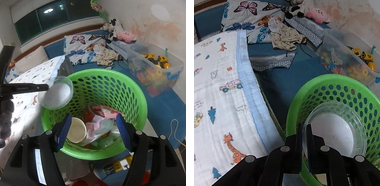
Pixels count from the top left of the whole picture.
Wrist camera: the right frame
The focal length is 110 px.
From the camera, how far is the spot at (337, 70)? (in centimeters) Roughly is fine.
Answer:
63 cm.
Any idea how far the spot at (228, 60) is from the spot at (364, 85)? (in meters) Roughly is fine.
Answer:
I get 0.35 m.
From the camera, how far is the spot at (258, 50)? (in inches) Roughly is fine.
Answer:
Somewhere near 31 in.
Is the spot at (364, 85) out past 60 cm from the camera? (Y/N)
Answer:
N
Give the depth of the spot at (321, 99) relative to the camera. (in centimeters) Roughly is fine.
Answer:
About 28 cm from the camera.
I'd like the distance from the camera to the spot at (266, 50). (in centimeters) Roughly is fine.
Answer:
Approximately 80 cm.
